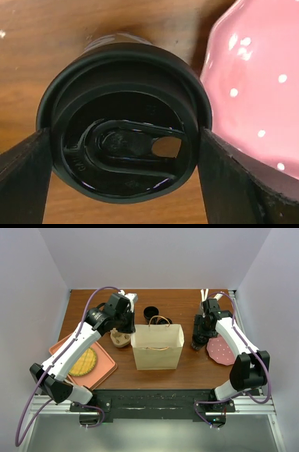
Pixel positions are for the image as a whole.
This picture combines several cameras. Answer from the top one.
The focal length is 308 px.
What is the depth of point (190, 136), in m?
0.139
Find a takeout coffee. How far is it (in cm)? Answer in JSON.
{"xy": [120, 108], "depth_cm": 13.8}
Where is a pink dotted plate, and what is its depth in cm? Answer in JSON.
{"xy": [293, 68], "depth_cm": 24.0}
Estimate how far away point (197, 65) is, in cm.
25.0
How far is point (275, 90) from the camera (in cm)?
24.9
